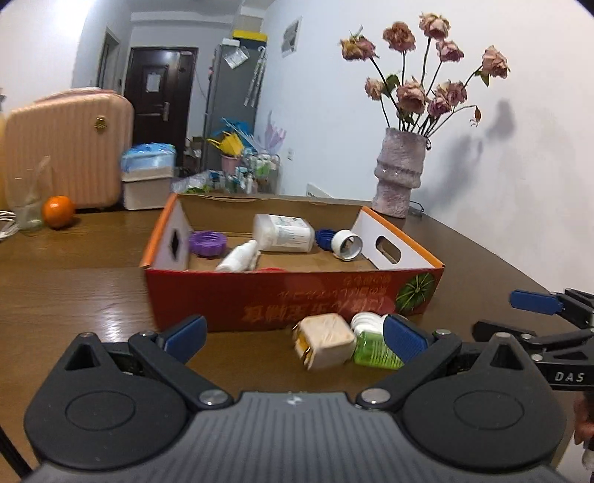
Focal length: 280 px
<question>how far is the green bottle from the camera along each axis (x right, y up, z backward)? give three numbers in centimeters.</question>
<answer>(6.9, -9.6, -23.4)</answer>
